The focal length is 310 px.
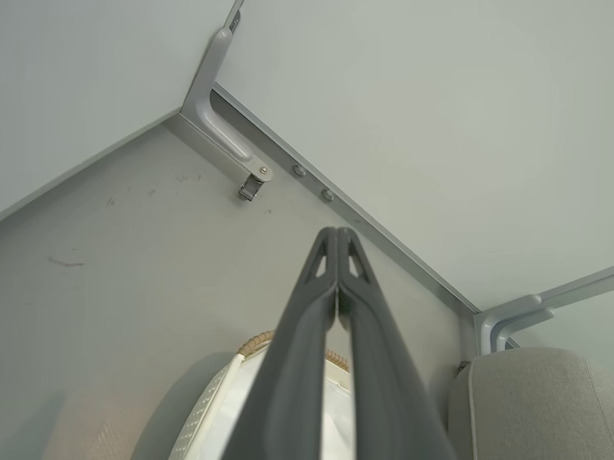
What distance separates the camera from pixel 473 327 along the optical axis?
95.8cm

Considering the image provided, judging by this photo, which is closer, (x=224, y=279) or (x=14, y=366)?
(x=14, y=366)

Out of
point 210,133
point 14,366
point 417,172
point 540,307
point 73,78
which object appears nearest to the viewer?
point 73,78

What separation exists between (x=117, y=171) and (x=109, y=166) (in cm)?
1.5

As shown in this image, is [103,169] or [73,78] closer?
[73,78]

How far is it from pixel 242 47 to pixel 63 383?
60.5 centimetres

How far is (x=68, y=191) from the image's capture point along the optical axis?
483 millimetres

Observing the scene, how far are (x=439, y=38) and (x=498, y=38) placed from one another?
0.299ft

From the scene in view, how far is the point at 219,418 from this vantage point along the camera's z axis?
38.3 centimetres

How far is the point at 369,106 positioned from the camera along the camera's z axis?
598 mm

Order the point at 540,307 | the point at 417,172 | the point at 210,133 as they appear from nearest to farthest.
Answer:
the point at 210,133, the point at 417,172, the point at 540,307

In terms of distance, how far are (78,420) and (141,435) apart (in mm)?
74

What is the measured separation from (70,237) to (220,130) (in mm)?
299

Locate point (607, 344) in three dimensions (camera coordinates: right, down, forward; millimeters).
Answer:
(852, 329, 810)

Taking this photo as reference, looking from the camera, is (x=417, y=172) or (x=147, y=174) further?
(x=417, y=172)

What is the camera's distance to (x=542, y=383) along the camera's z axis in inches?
20.50

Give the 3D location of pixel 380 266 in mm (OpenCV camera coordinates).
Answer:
(200, 96, 833)

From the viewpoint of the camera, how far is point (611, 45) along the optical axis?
1.331 feet

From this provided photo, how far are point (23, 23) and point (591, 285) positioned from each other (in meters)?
1.063

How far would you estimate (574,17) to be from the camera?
0.403m

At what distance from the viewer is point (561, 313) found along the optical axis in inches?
31.18

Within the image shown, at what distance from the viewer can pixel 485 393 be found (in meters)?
0.589

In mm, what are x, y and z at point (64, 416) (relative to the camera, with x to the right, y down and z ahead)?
(-278, 215, 367)
